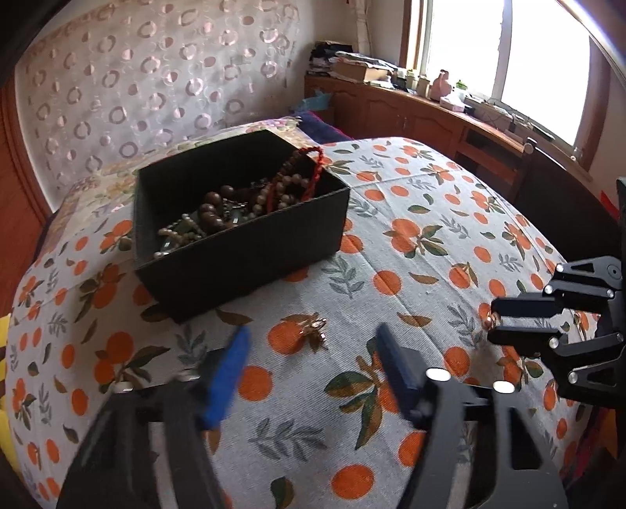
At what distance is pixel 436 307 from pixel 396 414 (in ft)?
0.260

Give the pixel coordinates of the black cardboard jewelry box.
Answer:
(234, 243)

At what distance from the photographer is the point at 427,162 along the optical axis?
0.305 m

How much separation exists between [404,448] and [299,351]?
83 mm

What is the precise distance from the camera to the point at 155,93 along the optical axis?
113.3 cm

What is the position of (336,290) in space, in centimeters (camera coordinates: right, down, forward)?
(1.5, 1.6, 15.8)

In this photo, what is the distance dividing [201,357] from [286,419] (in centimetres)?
6.0

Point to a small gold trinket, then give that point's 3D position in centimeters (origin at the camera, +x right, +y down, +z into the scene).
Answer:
(313,329), at (0.0, 3.7, 13.9)

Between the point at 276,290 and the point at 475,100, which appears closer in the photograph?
the point at 276,290

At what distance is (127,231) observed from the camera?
0.187m

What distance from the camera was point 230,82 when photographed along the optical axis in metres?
1.398

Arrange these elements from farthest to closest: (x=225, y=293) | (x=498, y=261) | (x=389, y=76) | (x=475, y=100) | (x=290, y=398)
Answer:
(x=389, y=76)
(x=475, y=100)
(x=498, y=261)
(x=225, y=293)
(x=290, y=398)

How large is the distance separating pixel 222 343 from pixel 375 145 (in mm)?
335

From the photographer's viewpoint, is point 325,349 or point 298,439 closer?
point 298,439

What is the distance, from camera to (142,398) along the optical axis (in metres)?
0.058

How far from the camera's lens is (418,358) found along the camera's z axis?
3.41 inches

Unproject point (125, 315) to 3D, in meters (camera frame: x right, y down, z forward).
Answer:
(-0.135, 0.035, 0.133)

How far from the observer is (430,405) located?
63mm

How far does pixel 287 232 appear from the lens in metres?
0.131
